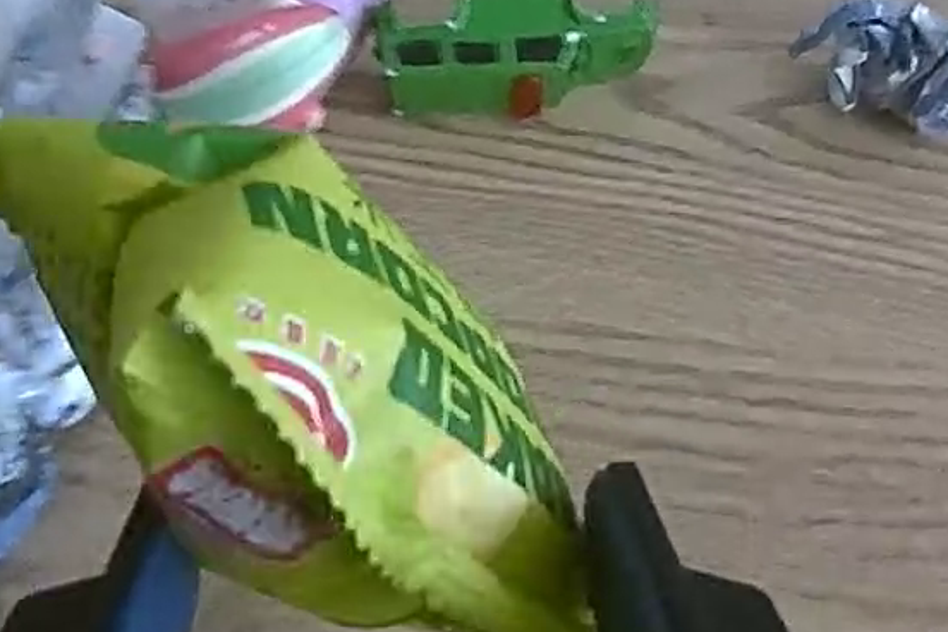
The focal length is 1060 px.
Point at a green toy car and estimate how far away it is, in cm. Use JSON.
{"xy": [507, 48], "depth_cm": 27.4}
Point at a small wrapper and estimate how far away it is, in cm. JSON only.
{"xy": [325, 421], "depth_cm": 9.2}
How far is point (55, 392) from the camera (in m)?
0.218
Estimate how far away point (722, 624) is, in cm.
8.5
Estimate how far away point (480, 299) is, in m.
0.252
